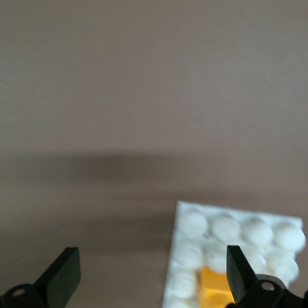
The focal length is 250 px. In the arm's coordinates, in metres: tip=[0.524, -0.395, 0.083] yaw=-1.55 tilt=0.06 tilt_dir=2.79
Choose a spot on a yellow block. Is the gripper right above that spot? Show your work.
Yellow block: pixel (215, 289)
Going straight down, the gripper lands at: (161, 204)
Offset right in the image ≈ 0.050 m
Offset up in the image ≈ -0.072 m
Image right, in the arm's axes = (cos(yaw), sin(yaw)) = (cos(-1.55), sin(-1.55)) = (0.021, -1.000)
Image up, in the arm's axes = (-sin(yaw), cos(yaw)) = (1.000, 0.021)
Move = offset right × image right + offset up × image up = 0.050 × (0.021, -1.000) + (-0.072) × (1.000, 0.021) = (-0.071, -0.052) m
New position = tip + move = (0.524, -0.395) + (-0.071, -0.052) = (0.453, -0.447) m
Length of the move = √((-0.071)² + (-0.052)²) = 0.088 m
Lined up (within 0.02 m)? 0.088 ≥ 0.02, so no
